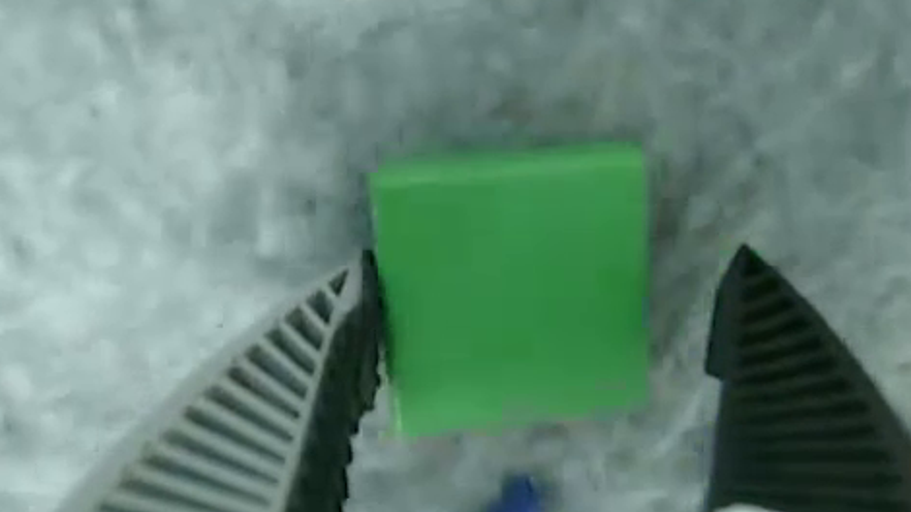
The real width of the green square is roughly 33 mm.
From where the picture was taken, the green square is about 110 mm away.
